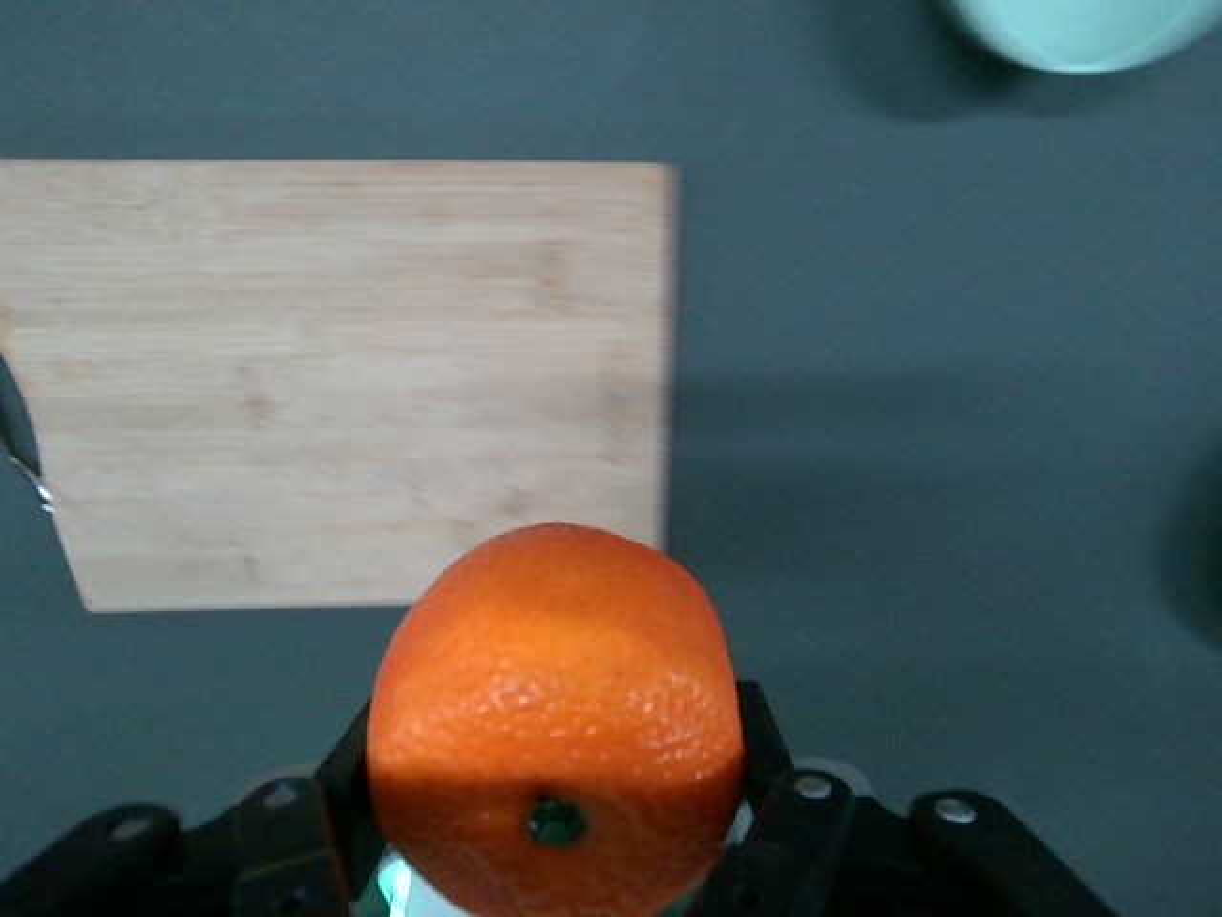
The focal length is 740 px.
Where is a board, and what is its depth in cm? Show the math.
Pixel: (346, 373)
Edge pixels: (18, 385), (668, 388)
Size in the image = √((668 − 18)² + (388 − 385)²) = 650 px
True size ≈ 32.9 cm
Distance from the camera = focal length × true size ÷ size in the image = 740 × 32.9 ÷ 650 = 37.5 cm
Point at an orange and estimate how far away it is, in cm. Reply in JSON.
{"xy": [554, 723], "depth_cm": 11.4}
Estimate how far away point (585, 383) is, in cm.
38.9
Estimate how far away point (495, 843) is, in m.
0.118
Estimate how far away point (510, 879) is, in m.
0.121
